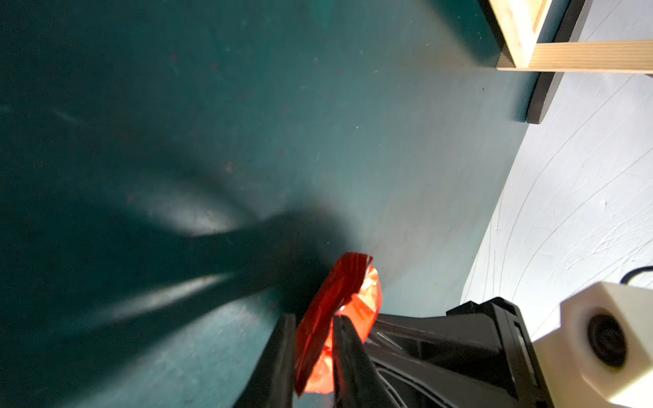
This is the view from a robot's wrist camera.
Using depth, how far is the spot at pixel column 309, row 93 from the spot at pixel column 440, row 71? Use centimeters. ~11.0 centimetres
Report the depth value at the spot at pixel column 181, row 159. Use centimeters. ~6.4 centimetres
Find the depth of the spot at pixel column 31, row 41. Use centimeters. ~4.0 centimetres
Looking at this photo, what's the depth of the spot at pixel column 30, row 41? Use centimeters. ~4.0 centimetres
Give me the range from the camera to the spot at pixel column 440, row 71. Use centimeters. ~15.4 centimetres
